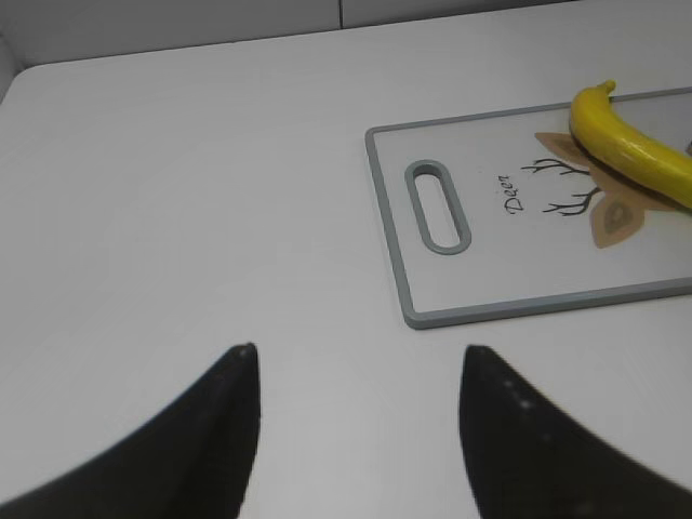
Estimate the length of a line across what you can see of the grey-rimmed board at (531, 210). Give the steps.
Actual size: about 22.6 cm
Edge pixels: (383, 230), (654, 195)
Apparent size = sqrt((654 - 383)^2 + (230 - 195)^2) = 273 px
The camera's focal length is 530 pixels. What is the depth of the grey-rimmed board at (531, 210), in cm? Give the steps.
Depth = focal length * actual size / apparent size = 530 * 22.6 / 273 = 43.9 cm
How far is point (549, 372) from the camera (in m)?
0.359
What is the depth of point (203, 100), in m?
0.580
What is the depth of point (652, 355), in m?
0.363
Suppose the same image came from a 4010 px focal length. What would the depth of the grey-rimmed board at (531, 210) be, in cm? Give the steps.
Depth = focal length * actual size / apparent size = 4010 * 22.6 / 273 = 332.0 cm
